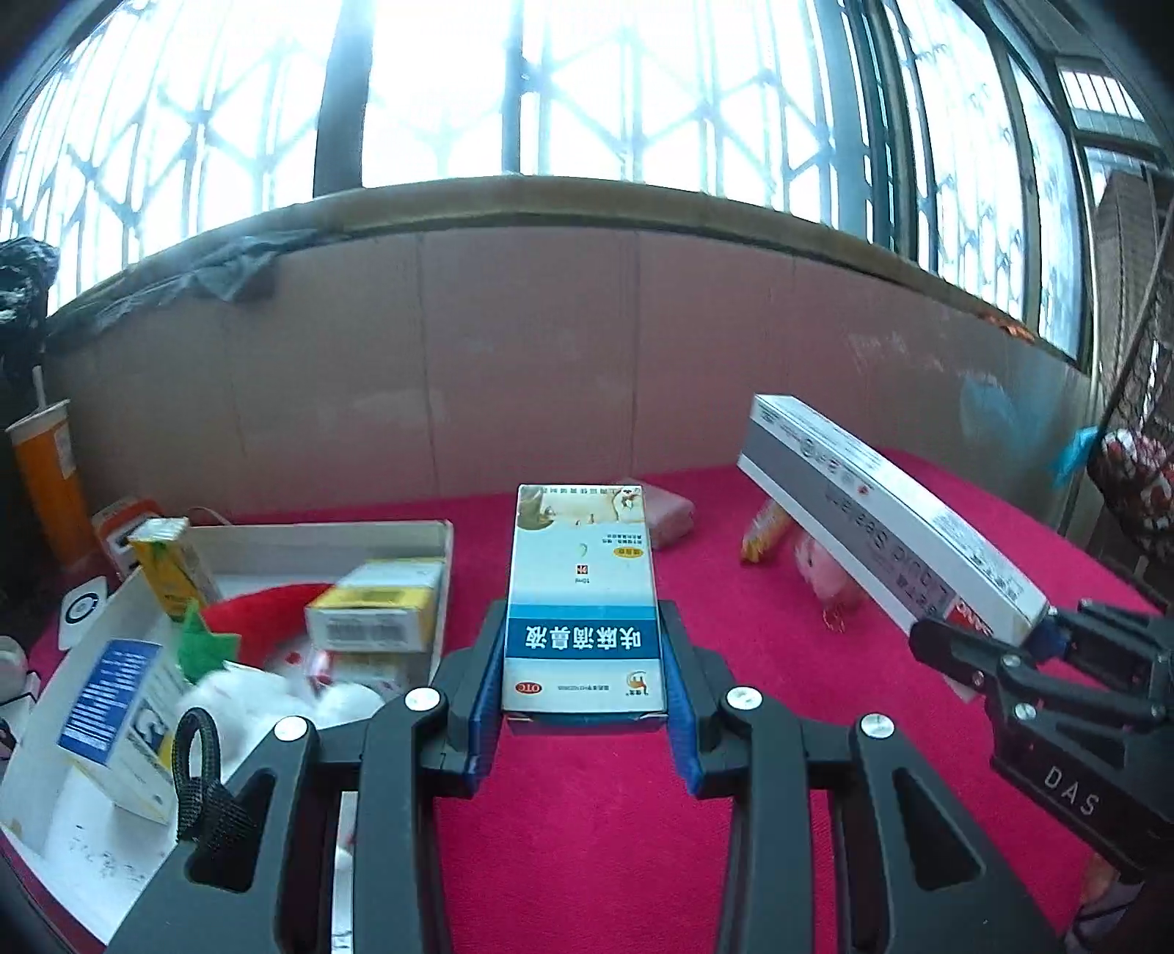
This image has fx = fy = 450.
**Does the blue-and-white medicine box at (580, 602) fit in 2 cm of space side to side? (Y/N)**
N

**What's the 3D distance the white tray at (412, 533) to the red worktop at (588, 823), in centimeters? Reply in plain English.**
Going straight from the white tray to the red worktop covers 21.0 cm.

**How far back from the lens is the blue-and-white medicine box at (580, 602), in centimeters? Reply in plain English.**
The blue-and-white medicine box at (580, 602) appears at a camera distance of 10.3 cm.

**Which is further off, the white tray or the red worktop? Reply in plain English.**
Out of the white tray and the red worktop, the one further from the camera is the white tray.

